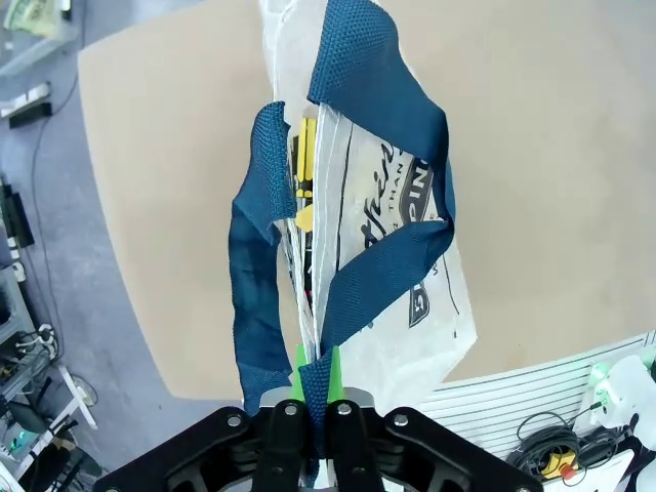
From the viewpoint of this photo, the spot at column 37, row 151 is 138 cm away.
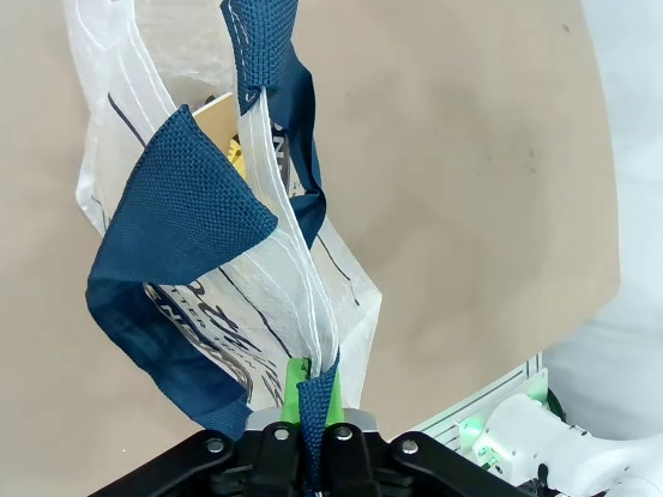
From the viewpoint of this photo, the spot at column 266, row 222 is 11 cm away.
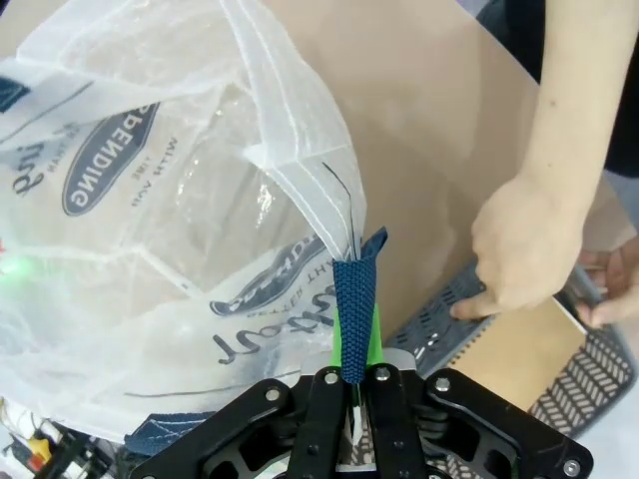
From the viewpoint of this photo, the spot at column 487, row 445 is 8 cm away.
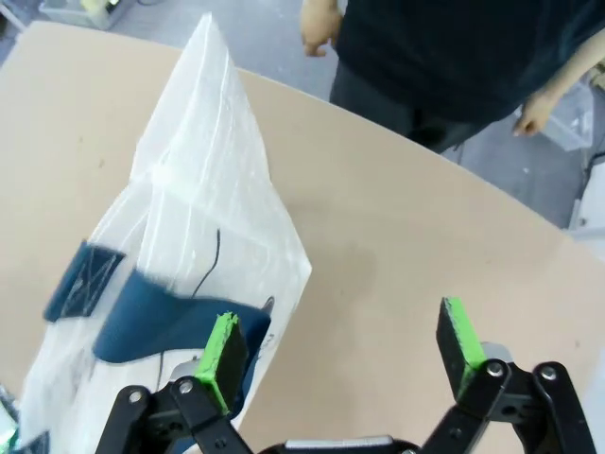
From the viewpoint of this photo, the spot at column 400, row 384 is 39 cm away.
